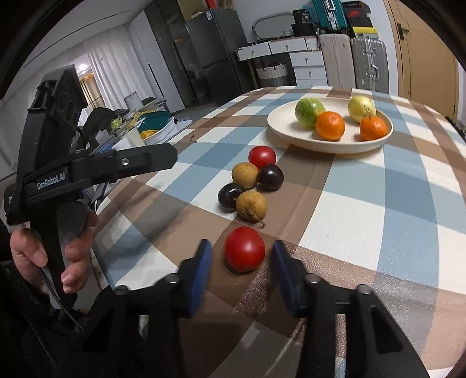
Q1. Next: the green fruit @ <308, 109> or the plate, which is closer to the camera?
[a] the plate
[b] the green fruit
A1. [b]

Q2. Tell me how wide the red tomato @ <245, 247> is.
[a] 0.013 meters
[b] 0.028 meters
A2. [b]

Q3. How far into the scene is the orange @ <329, 124>, counting from the camera?
[a] 0.634 meters
[b] 0.347 meters
[c] 0.190 meters
A3. [c]

